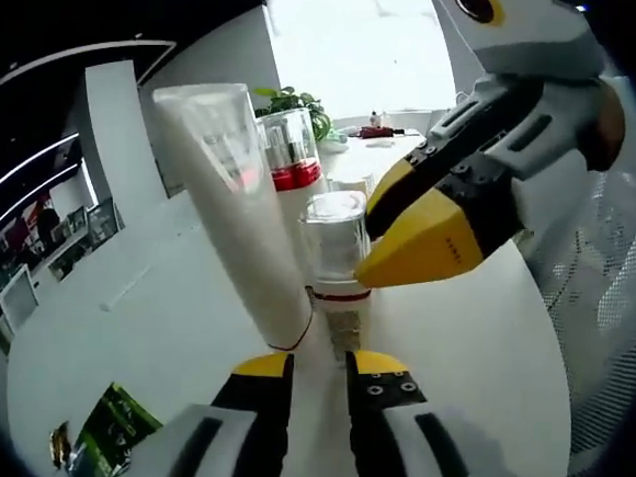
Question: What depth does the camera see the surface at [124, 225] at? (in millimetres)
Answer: 1968 mm

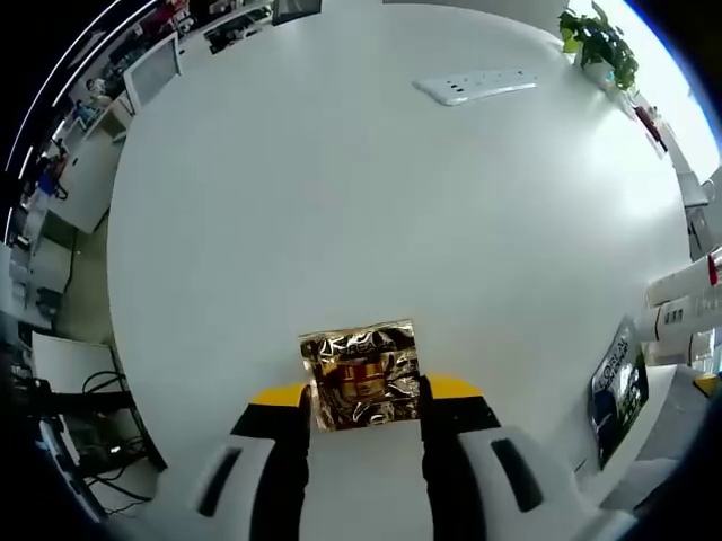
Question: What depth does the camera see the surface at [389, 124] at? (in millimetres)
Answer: 186 mm

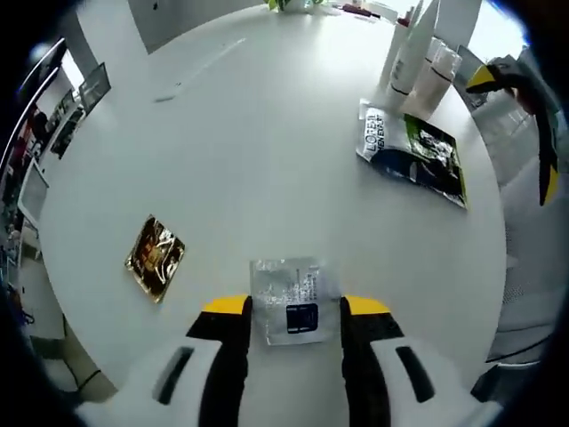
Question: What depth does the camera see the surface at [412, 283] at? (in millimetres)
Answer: 126 mm

